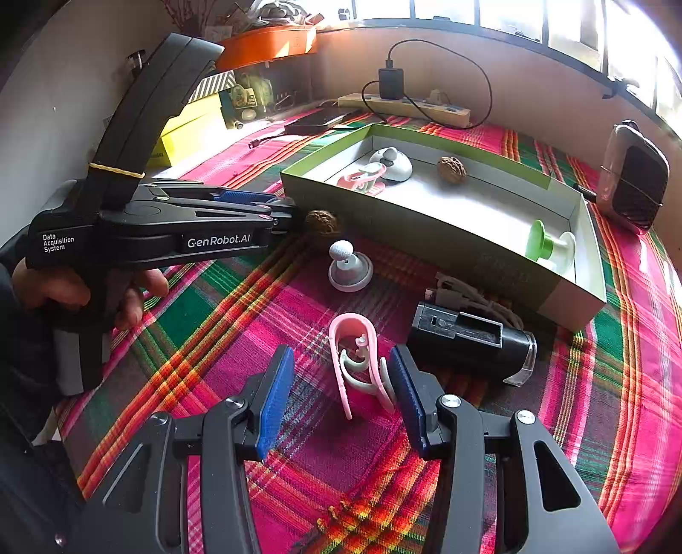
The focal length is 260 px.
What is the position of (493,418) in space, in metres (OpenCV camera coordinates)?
(0.052, 0.044, 0.068)

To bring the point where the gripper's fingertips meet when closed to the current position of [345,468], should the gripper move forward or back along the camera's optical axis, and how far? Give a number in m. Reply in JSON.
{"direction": "back", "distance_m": 0.035}

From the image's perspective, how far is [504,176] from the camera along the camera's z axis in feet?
0.671

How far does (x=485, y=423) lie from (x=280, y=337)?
10.8 cm

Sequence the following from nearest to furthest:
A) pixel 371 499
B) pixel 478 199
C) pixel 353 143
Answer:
1. pixel 371 499
2. pixel 478 199
3. pixel 353 143

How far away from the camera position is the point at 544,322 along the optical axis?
12.5cm

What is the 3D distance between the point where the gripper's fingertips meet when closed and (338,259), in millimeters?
51

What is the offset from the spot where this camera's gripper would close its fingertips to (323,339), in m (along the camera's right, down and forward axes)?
(-0.009, -0.009, 0.007)

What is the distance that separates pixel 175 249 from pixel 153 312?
103mm

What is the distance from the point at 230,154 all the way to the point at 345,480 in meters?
0.408

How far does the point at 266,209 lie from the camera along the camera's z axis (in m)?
0.146

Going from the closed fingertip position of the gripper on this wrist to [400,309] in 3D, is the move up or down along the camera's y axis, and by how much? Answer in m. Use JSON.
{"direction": "up", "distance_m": 0.024}

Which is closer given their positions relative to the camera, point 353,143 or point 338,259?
point 338,259

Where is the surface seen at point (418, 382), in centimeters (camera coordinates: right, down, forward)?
(2.8, 3.4, 8.5)

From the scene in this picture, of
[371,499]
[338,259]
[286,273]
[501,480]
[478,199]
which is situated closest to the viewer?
[501,480]

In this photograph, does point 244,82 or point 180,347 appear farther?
point 244,82

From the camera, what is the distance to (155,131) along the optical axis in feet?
0.231

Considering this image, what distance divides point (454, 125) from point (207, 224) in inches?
17.12

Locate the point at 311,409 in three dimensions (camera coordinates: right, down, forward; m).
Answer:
(-0.013, 0.058, 0.113)

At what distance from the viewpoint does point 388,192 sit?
216 millimetres

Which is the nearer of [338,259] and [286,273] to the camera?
[338,259]

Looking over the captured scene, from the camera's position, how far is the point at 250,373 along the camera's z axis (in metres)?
0.126

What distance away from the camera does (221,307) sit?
15.5cm

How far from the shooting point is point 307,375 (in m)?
0.124

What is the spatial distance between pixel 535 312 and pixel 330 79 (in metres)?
0.666

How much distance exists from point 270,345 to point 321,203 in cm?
10.5

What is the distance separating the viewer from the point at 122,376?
0.124 m
